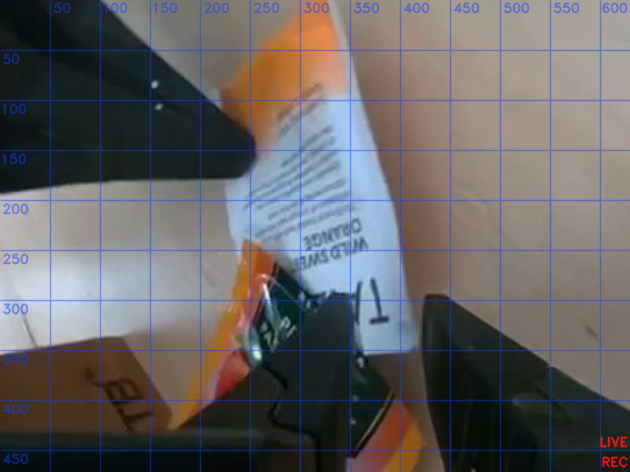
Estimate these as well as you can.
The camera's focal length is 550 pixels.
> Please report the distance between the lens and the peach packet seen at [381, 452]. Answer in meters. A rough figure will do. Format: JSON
{"estimate_m": 0.12}
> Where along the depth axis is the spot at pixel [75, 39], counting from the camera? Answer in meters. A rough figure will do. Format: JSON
{"estimate_m": 0.14}
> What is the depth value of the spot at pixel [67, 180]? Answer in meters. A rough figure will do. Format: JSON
{"estimate_m": 0.16}
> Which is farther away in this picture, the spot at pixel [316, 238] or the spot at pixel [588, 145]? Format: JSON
{"estimate": "spot at pixel [316, 238]"}
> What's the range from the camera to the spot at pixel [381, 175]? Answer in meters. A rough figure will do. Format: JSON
{"estimate_m": 0.13}
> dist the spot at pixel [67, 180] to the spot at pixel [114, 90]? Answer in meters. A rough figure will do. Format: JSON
{"estimate_m": 0.03}
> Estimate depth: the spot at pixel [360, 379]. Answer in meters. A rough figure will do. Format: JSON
{"estimate_m": 0.13}
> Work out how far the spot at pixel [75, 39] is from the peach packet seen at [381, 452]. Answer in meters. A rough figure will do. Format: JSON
{"estimate_m": 0.12}
